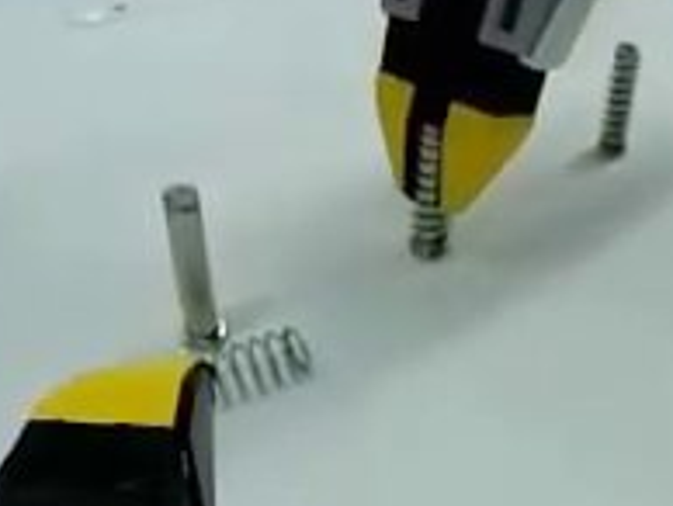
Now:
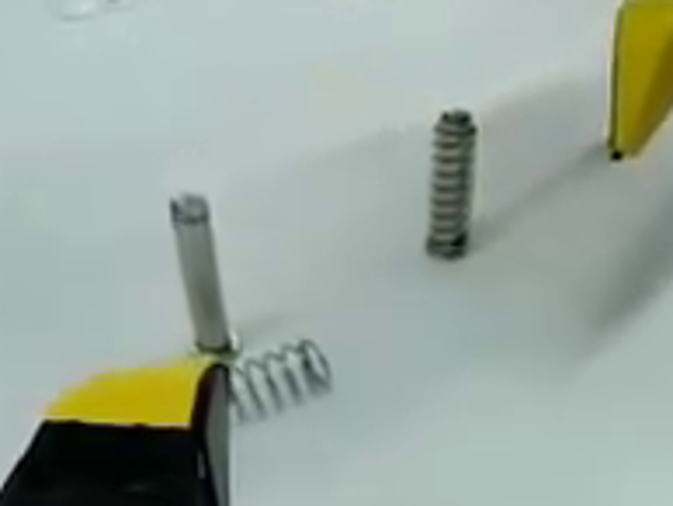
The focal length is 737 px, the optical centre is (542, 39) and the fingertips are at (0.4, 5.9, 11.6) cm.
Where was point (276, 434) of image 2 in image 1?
[259, 420]
